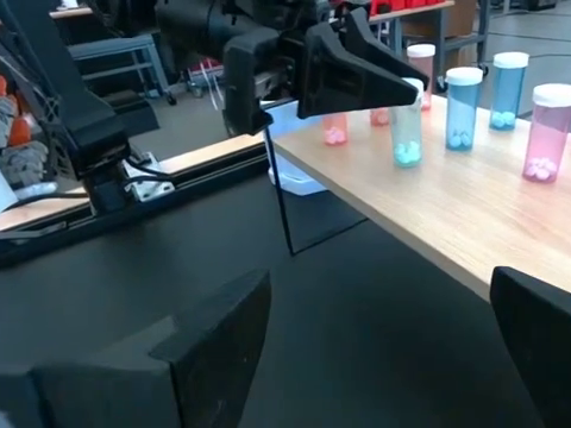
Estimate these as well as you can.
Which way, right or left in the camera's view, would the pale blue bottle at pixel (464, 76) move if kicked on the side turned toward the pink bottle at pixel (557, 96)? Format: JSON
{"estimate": "left"}
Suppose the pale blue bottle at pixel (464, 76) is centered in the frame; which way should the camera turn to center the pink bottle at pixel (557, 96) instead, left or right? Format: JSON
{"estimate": "right"}
